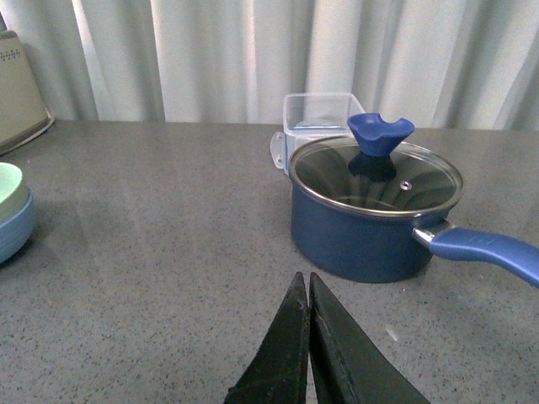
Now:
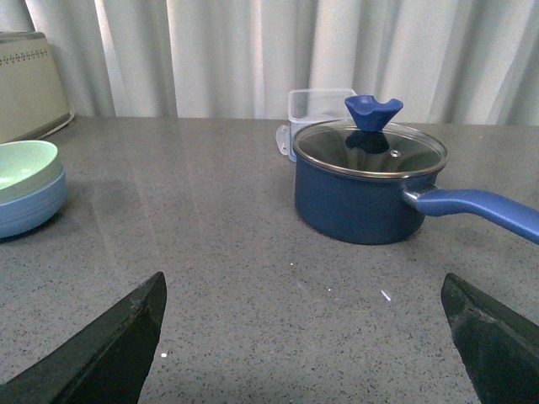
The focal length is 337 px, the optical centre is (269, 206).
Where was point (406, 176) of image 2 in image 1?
[418, 214]
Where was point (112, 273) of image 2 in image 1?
[84, 323]
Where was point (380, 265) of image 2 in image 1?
[387, 310]
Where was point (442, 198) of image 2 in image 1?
[460, 244]
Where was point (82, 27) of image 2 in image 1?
[58, 24]
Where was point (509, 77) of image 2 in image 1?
[518, 80]
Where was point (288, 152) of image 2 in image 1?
[283, 166]
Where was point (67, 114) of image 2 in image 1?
[46, 119]
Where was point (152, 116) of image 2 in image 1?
[138, 120]
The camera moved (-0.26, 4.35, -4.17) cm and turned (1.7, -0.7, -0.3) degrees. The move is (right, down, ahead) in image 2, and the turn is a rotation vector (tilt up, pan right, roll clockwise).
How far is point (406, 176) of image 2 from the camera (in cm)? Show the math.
Same point in image 1: (418, 214)
Lens distortion: small
Corrected for the turn = (418, 214) rotated by (-1.7, 0.7, 0.3) degrees = (423, 225)
Shift in y = 225 - 176 = 49 px
Pixels from centre = 225 - 206 = 19 px
Depth = (focal length × move down - pixels from centre × move ahead) / shift = (337 × 4.35 - 19 × (-4.17)) / 49 = (1465.95 - (-79.23)) / 49 = 1545.18 / 49 = 31.5 cm
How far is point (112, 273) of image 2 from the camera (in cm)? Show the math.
Same point in image 1: (84, 323)
Lens distortion: small
Corrected for the turn = (84, 323) rotated by (-1.7, 0.7, 0.3) degrees = (87, 333)
Shift in y = 333 - 273 = 60 px
Pixels from centre = 333 - 206 = 127 px
Depth = (focal length × move down - pixels from centre × move ahead) / shift = (337 × 4.35 - 127 × (-4.17)) / 60 = (1465.95 - (-529.59)) / 60 = 1995.54 / 60 = 33.3 cm
